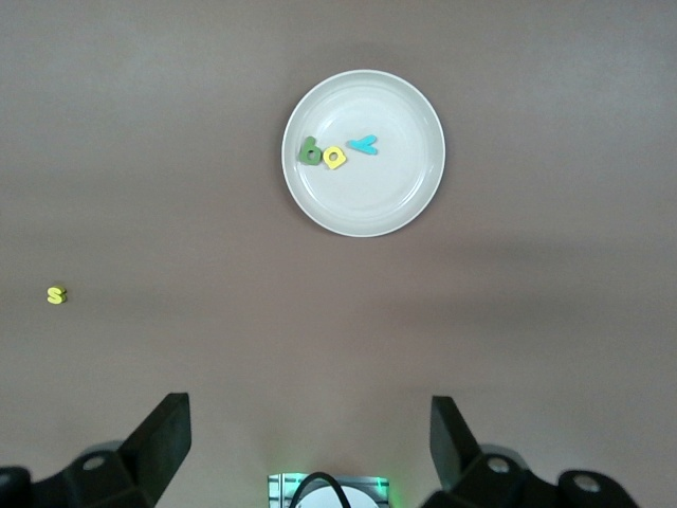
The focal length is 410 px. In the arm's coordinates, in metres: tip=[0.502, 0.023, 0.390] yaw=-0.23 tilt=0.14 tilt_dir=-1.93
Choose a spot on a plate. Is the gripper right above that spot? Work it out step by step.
Plate: pixel (372, 195)
Going straight down, the gripper lands at: (334, 228)
Offset right in the image ≈ 0.050 m
Offset up in the image ≈ 0.041 m
Image right, in the arm's axes = (cos(yaw), sin(yaw)) = (cos(-0.23), sin(-0.23)) = (0.974, -0.228)
Image up, in the arm's axes = (-sin(yaw), cos(yaw)) = (0.228, 0.974)
Move = offset right × image right + offset up × image up = 0.050 × (0.974, -0.228) + 0.041 × (0.228, 0.974) = (0.058, 0.029) m
New position = tip + move = (0.502, 0.023) + (0.058, 0.029) = (0.560, 0.052) m
Distance to move = √(0.058² + 0.029²) = 0.065 m
Lined up (within 0.02 m)? 0.065 ≥ 0.02, so no
